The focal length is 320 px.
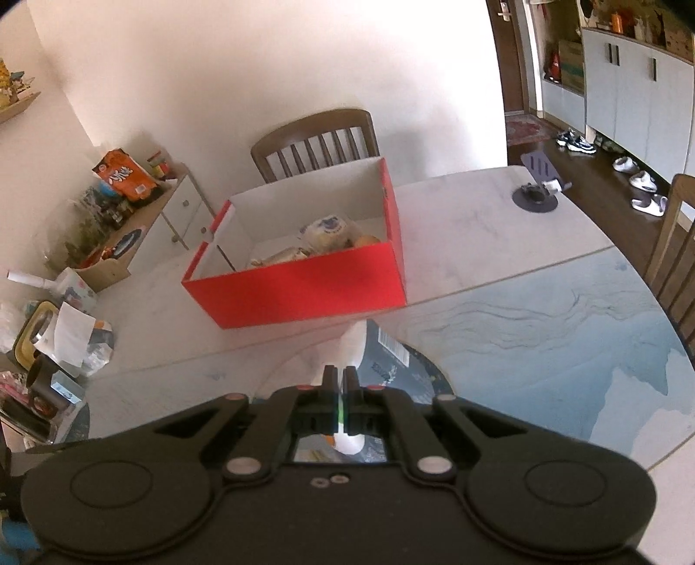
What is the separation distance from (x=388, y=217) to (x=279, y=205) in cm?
25.3

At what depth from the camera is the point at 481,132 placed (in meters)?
1.097

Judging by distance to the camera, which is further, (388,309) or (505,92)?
(505,92)

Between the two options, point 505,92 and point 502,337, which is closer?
point 502,337

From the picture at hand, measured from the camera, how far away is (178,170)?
1.121 meters

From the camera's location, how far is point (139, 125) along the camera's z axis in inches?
37.66

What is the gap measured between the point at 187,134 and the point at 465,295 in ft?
3.815

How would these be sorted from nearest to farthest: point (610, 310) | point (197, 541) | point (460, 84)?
point (197, 541) < point (610, 310) < point (460, 84)

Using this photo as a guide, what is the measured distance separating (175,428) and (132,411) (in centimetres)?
47.1

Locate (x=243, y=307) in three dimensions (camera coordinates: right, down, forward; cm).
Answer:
(-13.1, 1.5, 42.2)

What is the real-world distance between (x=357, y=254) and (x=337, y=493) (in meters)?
0.296

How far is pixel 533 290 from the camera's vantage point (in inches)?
13.84

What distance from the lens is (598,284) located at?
32.2cm

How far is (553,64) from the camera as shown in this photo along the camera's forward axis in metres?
1.657

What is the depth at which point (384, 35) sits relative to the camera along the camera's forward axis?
2.703 ft

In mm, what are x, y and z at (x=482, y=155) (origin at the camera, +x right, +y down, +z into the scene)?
(597, -594, 1175)

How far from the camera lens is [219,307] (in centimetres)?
42.4

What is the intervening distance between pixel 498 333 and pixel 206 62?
118.4cm

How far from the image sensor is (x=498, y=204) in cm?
47.5

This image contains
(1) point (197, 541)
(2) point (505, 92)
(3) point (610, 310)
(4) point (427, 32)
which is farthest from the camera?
(2) point (505, 92)

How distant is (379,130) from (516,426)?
1.227 meters

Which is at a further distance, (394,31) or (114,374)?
(394,31)

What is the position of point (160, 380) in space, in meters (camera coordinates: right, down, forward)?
(-0.283, 0.132, 0.440)
